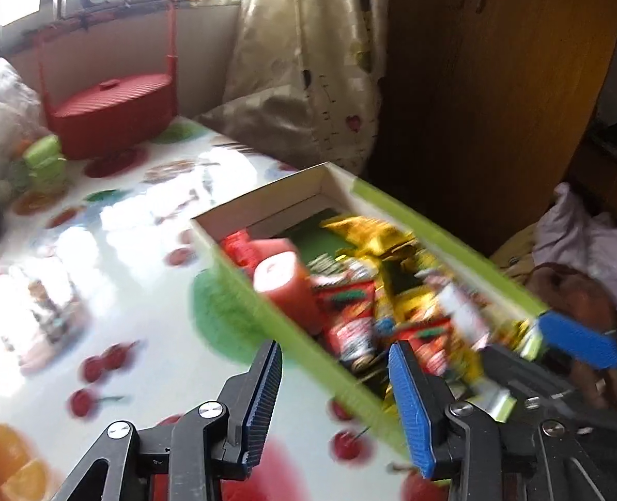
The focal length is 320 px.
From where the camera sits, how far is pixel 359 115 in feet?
2.17

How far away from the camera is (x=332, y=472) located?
140 millimetres

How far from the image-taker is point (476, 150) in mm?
783

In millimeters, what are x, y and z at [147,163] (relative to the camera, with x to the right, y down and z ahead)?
(-205, -111, 356)

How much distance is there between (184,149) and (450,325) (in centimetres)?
37.6

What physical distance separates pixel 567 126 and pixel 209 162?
0.84 metres

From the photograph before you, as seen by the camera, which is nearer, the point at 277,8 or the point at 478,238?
the point at 277,8

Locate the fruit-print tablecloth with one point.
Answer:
[77,283]

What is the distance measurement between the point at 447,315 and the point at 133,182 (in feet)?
1.13

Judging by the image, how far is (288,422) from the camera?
16.0 centimetres

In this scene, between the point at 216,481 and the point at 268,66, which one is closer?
the point at 216,481

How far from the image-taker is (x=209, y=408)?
0.244 feet

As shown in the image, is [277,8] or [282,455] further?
[277,8]

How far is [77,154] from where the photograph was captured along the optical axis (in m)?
0.36

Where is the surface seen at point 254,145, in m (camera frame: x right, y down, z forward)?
(-0.117, -0.225, 0.647)

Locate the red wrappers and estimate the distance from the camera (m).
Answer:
(351, 314), 0.176 m

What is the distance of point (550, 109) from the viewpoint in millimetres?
585

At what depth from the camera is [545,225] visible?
2.321ft

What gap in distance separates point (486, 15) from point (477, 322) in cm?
83.9
